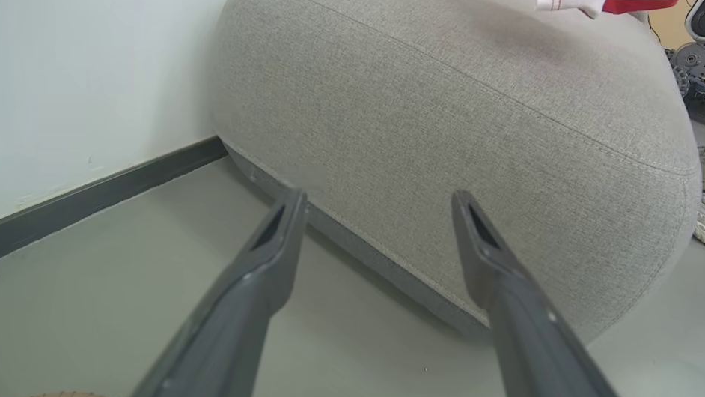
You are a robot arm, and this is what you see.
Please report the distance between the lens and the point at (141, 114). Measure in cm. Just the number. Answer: 48.8
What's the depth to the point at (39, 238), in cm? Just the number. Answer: 45.6
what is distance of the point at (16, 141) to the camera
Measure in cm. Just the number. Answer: 38.7
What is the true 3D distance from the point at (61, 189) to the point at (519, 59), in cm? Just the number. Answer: 54.4
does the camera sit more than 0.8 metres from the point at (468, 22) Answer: no
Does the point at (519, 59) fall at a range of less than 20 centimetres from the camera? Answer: no
